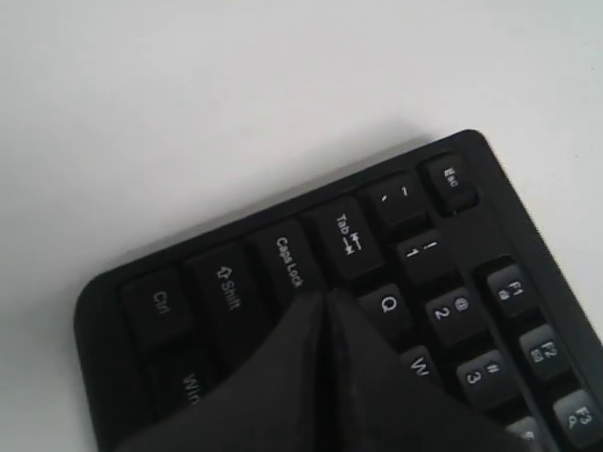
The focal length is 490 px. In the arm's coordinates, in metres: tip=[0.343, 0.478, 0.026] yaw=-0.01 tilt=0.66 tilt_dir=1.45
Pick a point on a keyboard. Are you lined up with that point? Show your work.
Keyboard: at (428, 234)
Where the gripper would land, going straight down: (309, 355)
Gap right in the image ~ 0.034 m
Gap up in the image ~ 0.035 m
Image right, in the arm's axes = (cos(yaw), sin(yaw)) = (cos(-0.01), sin(-0.01)) = (1.000, -0.010)
Image up, in the arm's axes = (-sin(yaw), cos(yaw)) = (0.010, 1.000)
Move = gap right * image right + gap up * image up = 0.034 * (1.000, -0.010) + 0.035 * (0.010, 1.000) = (0.034, 0.035) m
Goal = tip + move = (0.343, 0.478) + (0.034, 0.035) = (0.377, 0.513) m
Length of the move = sqrt(0.034**2 + 0.035**2) = 0.049 m
Lined up (within 0.02 m)? 0.049 >= 0.02, so no
